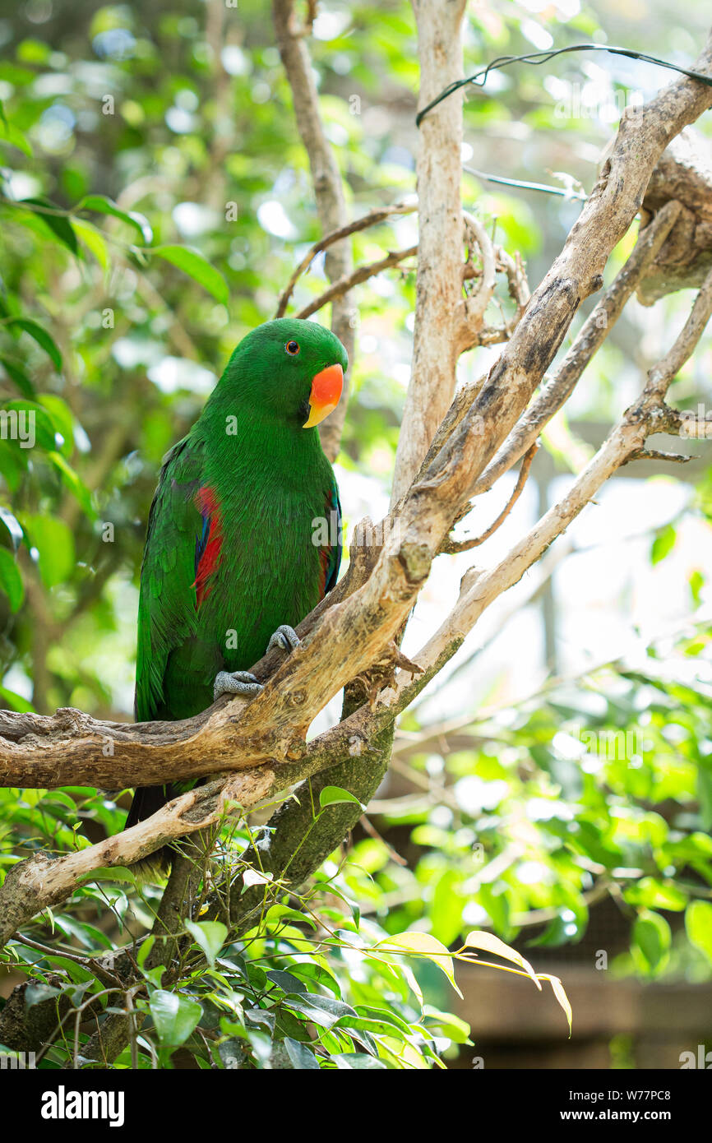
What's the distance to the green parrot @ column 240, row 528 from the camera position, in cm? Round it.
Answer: 71
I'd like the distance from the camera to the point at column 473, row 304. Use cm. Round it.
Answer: 70
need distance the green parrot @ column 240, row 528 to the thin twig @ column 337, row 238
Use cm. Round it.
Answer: 20
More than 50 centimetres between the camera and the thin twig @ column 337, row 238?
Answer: yep
